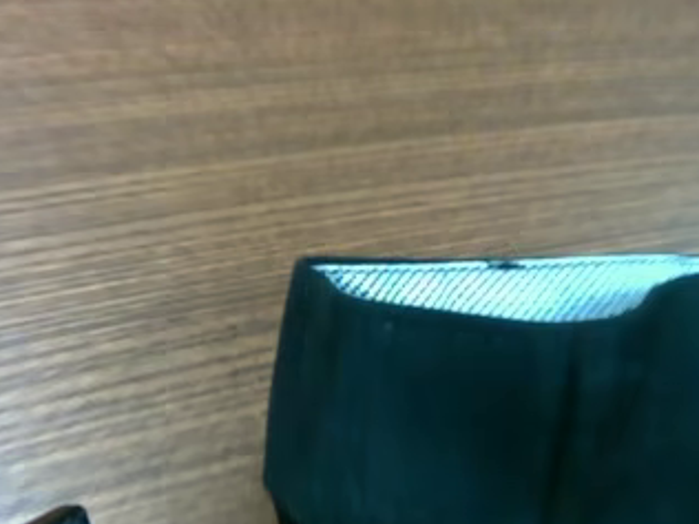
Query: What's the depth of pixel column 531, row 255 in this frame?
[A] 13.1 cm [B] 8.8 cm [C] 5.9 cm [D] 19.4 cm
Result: [D]
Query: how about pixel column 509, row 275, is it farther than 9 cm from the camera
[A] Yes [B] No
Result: [A]
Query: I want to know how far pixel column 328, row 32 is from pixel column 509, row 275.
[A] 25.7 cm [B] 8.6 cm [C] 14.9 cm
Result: [B]
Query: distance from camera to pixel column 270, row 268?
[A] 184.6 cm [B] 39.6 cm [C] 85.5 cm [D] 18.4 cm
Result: [D]
